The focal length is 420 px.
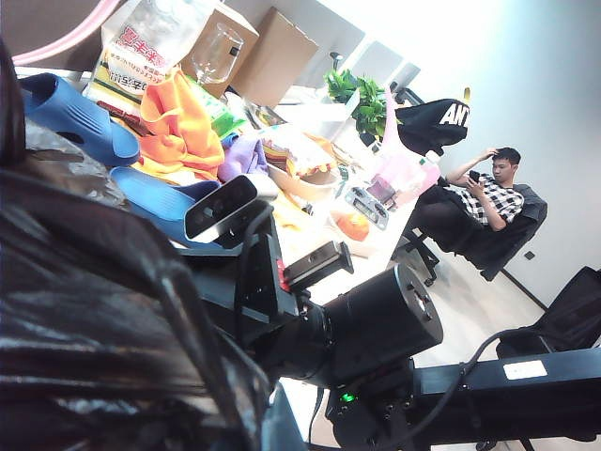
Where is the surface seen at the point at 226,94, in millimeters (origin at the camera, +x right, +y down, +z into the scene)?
(-221, -357, 1153)

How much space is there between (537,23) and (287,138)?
4392 millimetres

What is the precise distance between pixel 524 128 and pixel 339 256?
4.854 m

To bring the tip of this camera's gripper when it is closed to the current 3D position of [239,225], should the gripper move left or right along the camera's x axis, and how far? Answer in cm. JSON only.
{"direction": "left", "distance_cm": 4.0}

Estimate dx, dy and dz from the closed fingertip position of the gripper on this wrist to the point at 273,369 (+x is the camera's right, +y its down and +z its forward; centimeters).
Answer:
(-1.3, 5.2, 17.4)

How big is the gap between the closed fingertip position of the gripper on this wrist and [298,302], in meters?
0.165

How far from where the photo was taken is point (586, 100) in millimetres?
4230

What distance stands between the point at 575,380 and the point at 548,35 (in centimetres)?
490.1

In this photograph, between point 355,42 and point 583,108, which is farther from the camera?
point 583,108

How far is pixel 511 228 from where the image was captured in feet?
10.498

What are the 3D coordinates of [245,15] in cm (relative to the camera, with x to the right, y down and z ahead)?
(-15.5, -52.1, 105.6)

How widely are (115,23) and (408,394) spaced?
705 mm

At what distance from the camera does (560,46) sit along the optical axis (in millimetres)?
4193

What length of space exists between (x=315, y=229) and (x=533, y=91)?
4.340 meters

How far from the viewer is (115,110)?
700mm

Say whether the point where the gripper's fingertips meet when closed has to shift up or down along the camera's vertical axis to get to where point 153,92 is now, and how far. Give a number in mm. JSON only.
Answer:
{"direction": "up", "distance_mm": 262}

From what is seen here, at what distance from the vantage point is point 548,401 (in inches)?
11.02

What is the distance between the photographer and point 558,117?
14.194ft

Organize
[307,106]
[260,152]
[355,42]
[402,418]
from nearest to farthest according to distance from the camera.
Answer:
[402,418], [260,152], [307,106], [355,42]

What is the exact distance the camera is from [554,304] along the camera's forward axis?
7.440 feet

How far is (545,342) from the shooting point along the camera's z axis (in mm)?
2170

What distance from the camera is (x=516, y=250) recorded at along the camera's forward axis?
3.159 metres

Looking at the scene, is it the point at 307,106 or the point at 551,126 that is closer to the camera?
the point at 307,106

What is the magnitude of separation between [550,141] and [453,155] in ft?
3.109

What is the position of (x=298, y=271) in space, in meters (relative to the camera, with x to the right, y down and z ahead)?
(-0.006, 0.025, 0.243)

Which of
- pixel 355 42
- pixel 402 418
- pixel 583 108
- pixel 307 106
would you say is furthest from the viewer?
pixel 583 108

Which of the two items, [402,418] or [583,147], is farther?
[583,147]
